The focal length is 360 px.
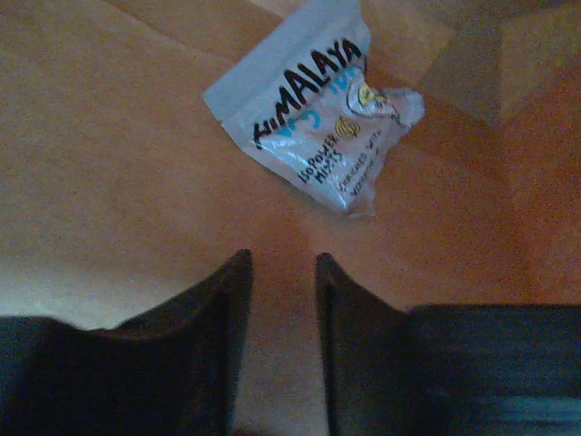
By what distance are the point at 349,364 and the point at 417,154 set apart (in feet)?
0.563

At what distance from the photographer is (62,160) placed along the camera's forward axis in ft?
0.475

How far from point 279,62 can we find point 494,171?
0.525 feet

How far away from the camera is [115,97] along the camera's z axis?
0.163 m

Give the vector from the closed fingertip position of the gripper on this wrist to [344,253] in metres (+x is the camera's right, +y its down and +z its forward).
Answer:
(0.026, 0.002, 0.024)

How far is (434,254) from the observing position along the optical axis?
192 mm

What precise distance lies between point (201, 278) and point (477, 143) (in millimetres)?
201

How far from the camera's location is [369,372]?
0.053 m

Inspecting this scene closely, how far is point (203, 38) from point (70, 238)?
4.93 inches

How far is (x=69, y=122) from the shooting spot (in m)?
0.151

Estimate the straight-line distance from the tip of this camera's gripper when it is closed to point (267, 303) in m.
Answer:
0.023

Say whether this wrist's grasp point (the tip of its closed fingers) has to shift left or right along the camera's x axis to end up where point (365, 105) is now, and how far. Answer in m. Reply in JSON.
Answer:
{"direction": "right", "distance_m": 0.037}

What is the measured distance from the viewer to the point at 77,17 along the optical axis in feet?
0.562

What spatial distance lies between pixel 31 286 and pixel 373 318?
0.121 meters

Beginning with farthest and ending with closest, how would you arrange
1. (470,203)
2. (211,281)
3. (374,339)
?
(470,203), (211,281), (374,339)

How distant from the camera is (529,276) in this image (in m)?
0.209

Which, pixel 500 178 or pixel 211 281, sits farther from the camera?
pixel 500 178

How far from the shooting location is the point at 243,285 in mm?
139

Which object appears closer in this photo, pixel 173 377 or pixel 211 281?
pixel 173 377

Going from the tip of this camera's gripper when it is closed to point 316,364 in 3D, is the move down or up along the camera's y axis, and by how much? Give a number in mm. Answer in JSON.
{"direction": "down", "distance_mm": 46}

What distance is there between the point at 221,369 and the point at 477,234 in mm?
170

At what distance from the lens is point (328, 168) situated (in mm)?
172

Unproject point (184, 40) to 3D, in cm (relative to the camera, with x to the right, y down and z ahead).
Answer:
(-6.0, -9.3, 18.9)

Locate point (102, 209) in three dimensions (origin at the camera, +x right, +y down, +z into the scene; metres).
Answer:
(-0.079, -0.002, 0.143)

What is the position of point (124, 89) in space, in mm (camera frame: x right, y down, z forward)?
(-81, -59, 166)

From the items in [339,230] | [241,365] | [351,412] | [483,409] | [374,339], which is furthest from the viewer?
[339,230]

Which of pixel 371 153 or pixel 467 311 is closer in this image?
pixel 467 311
